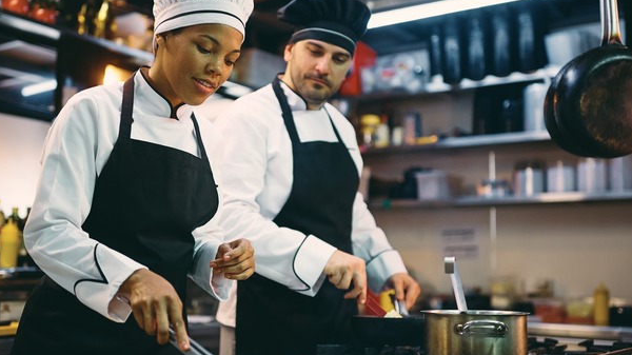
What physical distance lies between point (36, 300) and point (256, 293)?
2.39 ft

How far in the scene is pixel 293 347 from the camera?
85.0 inches

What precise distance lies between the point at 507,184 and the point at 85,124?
352cm

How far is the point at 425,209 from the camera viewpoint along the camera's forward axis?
5.21 metres

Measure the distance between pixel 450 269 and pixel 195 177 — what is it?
0.67m

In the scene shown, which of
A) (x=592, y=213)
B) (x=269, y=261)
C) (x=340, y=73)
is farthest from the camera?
(x=592, y=213)

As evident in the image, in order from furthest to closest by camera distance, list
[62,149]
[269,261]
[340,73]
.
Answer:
[340,73] → [269,261] → [62,149]

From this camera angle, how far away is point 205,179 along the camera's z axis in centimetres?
186

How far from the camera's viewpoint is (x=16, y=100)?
379cm

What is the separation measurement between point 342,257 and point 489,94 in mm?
3012

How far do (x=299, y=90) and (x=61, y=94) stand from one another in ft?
6.32

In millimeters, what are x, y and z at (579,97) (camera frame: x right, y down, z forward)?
(777, -236, 2257)

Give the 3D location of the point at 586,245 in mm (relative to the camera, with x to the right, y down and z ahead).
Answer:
(1619, 410, 4596)

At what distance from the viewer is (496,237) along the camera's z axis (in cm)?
490

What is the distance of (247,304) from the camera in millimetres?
2243

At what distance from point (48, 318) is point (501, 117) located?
11.7 ft

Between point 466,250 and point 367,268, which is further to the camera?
point 466,250

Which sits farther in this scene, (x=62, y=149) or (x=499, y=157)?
(x=499, y=157)

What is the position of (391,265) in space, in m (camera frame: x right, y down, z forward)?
(0.24, 0.29, 2.45)

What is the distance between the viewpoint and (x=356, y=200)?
266 centimetres

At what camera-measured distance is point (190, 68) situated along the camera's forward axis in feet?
5.69

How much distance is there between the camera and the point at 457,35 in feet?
15.2

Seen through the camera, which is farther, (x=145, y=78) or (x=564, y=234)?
(x=564, y=234)
